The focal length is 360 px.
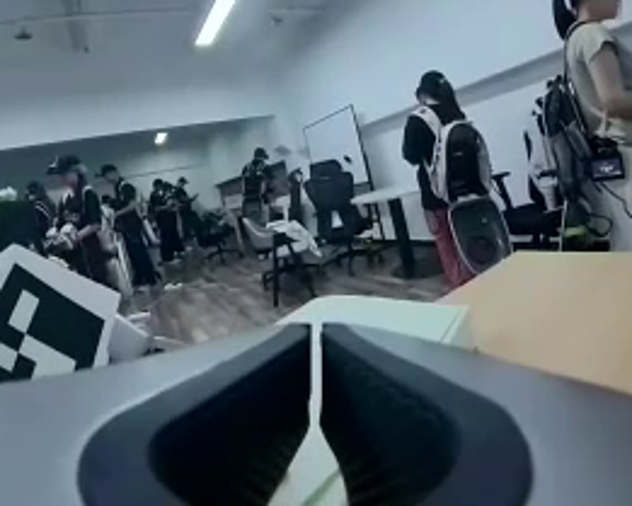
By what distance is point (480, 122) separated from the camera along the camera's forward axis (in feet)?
9.261

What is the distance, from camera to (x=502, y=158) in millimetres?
2781

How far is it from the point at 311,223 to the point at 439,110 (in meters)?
2.289

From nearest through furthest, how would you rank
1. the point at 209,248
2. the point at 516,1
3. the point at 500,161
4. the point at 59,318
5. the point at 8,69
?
the point at 59,318, the point at 516,1, the point at 500,161, the point at 8,69, the point at 209,248

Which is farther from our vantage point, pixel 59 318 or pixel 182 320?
pixel 182 320

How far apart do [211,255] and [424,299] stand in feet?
12.902

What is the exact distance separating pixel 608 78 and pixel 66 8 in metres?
4.863

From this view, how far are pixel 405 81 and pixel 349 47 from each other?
930mm

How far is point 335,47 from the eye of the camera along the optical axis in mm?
3832

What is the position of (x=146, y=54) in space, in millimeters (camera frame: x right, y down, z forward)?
(-2449, -2683, 4334)

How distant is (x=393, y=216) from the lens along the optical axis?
3.246m

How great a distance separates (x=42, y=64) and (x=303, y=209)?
4095 millimetres

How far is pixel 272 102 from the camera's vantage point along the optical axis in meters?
5.247

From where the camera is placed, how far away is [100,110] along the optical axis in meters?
4.301

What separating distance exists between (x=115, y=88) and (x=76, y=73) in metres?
0.590

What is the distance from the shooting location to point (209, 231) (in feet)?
18.507

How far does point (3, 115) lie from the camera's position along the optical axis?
12.324 ft

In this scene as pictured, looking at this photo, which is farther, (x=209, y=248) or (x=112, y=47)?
(x=209, y=248)

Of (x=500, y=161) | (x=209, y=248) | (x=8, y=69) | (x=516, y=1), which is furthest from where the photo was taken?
(x=209, y=248)

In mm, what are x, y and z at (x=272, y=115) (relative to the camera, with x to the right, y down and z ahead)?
(-680, -2092, 5307)

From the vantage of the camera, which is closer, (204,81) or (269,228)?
(269,228)

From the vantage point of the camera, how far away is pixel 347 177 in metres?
3.536

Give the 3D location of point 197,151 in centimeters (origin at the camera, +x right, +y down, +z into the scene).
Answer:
(-183.9, -149.8, 530.7)
